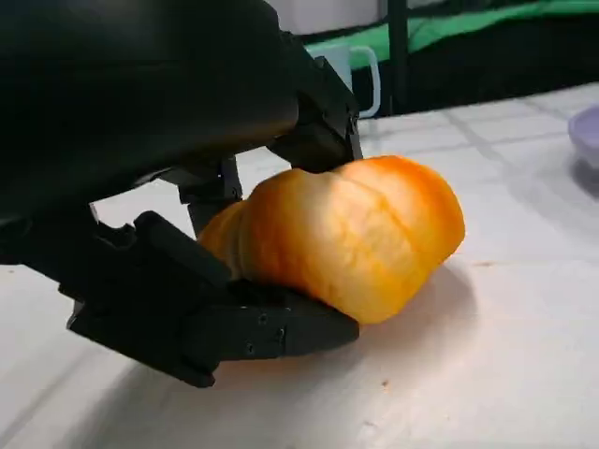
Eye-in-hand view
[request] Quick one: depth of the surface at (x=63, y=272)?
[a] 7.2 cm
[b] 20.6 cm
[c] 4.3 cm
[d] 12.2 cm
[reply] a
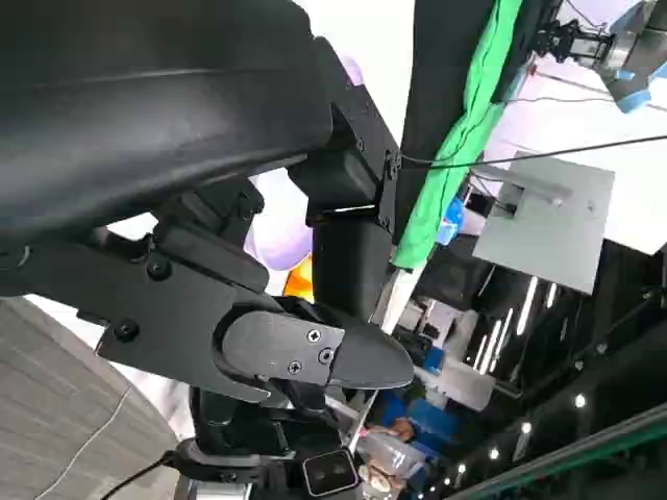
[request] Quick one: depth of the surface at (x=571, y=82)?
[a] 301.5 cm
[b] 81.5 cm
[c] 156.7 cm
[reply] c
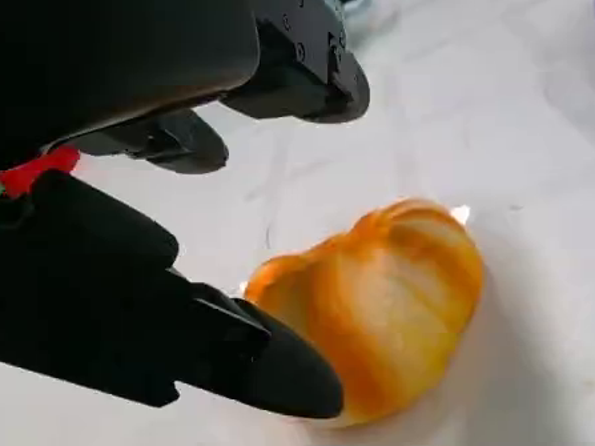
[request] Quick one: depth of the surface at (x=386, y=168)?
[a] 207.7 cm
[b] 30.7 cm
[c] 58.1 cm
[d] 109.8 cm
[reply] b
